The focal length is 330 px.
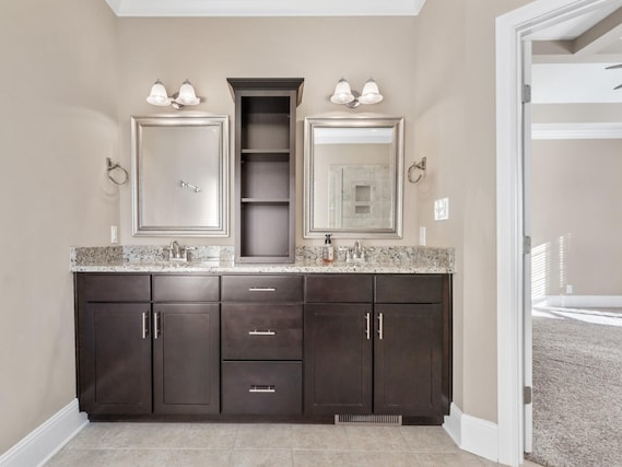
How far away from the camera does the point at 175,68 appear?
247 centimetres

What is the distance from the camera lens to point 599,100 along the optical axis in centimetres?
460

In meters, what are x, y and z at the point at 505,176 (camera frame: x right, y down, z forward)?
(0.96, -0.28, 1.68)

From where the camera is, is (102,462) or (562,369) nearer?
(102,462)

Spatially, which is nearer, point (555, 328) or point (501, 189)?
point (501, 189)

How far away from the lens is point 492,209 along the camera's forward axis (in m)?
1.72

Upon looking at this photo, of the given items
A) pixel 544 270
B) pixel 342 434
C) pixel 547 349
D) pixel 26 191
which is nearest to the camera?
pixel 26 191

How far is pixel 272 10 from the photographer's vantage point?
96.1 inches

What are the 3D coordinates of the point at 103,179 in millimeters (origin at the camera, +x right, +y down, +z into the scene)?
(-1427, -368, 2268)

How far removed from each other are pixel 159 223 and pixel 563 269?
562 cm

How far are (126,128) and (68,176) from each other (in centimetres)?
71

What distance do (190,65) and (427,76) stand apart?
1.71 metres

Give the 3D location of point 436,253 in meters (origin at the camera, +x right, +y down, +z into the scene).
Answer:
(0.78, 0.12, 2.09)

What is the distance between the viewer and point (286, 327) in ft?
6.39

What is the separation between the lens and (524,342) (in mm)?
1695

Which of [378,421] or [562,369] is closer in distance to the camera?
[378,421]

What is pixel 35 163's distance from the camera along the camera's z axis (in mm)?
1658

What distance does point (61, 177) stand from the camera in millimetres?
1854

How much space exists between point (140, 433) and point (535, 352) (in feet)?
10.8

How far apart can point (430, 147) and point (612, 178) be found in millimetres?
4661

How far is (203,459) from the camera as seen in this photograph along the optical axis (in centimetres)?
168

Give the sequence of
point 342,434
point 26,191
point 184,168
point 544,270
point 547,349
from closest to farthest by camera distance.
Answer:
point 26,191
point 342,434
point 184,168
point 547,349
point 544,270

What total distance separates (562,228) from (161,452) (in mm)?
5782
